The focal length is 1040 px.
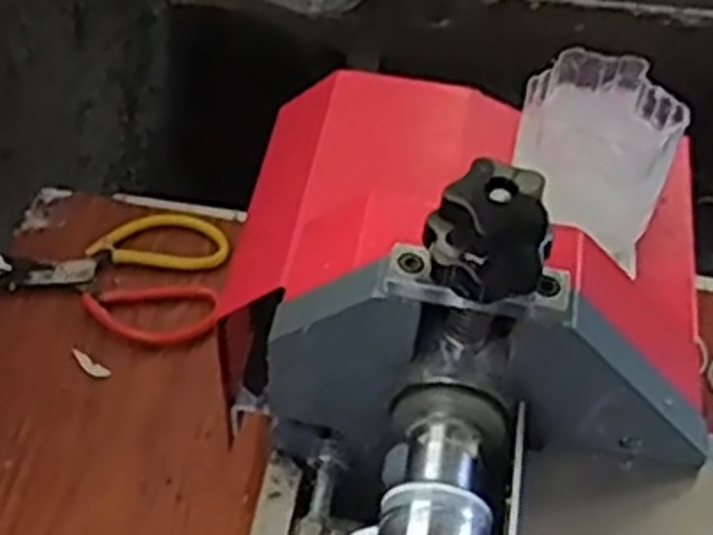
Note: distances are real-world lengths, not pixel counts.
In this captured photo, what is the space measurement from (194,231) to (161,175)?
0.907m

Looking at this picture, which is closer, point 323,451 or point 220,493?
point 323,451

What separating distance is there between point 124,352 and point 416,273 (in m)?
0.372

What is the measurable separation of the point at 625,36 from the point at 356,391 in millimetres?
529

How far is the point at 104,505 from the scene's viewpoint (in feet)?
2.103

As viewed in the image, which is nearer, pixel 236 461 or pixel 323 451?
pixel 323 451

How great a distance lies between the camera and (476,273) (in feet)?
1.245

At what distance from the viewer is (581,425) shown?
452 mm

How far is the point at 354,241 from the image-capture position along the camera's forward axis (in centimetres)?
44.7

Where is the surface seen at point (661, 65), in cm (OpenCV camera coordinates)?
(26.4, -17.4, 93.3)

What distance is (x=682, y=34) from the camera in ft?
2.857

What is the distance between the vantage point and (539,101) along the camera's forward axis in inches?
20.44

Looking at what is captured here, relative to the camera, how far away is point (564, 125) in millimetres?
495

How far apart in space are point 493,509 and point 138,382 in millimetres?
360

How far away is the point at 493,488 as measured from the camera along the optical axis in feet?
1.377

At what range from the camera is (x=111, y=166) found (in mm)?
1449

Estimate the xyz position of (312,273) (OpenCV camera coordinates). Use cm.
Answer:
(-2.0, 0.3, 45.8)

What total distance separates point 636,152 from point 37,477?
0.414 m

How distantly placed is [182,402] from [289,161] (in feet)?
0.668

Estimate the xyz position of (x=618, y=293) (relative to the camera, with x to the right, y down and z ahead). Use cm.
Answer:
(12.1, 1.2, 48.9)
